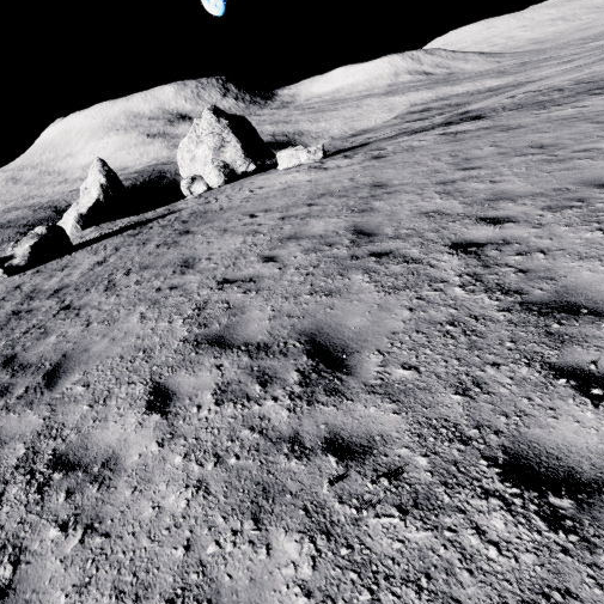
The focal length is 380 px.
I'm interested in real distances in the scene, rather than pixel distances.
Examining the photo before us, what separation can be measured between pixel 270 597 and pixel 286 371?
2.22 meters

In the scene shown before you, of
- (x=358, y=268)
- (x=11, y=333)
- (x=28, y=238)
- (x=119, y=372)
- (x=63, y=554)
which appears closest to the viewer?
(x=63, y=554)

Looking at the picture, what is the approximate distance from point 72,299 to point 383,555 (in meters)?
9.15

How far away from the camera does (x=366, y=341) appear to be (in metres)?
4.26

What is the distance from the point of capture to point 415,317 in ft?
14.6

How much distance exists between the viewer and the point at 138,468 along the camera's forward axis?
335 cm

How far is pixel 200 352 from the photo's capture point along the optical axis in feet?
16.4

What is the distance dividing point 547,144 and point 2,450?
1250 centimetres

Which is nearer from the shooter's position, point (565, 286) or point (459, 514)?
point (459, 514)

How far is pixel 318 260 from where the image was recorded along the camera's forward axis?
6.97 m

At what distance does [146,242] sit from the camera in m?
13.4

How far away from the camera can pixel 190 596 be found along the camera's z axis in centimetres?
224

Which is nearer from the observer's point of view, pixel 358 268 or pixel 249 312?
pixel 249 312

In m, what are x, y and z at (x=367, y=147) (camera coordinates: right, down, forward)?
(3.67, -8.52, 22.03)

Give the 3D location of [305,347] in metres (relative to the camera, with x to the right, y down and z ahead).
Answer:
(0.04, 0.54, 4.46)

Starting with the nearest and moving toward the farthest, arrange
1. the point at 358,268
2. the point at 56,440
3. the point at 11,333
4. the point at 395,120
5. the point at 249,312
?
the point at 56,440 < the point at 249,312 < the point at 358,268 < the point at 11,333 < the point at 395,120

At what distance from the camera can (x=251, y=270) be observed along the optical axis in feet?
24.2

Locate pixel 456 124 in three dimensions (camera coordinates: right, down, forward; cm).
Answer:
(726, -825, 1865)

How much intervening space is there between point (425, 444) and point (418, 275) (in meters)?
3.03

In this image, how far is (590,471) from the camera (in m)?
2.35

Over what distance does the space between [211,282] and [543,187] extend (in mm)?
6443

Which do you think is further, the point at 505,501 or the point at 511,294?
the point at 511,294

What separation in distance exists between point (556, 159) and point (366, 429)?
8472 mm
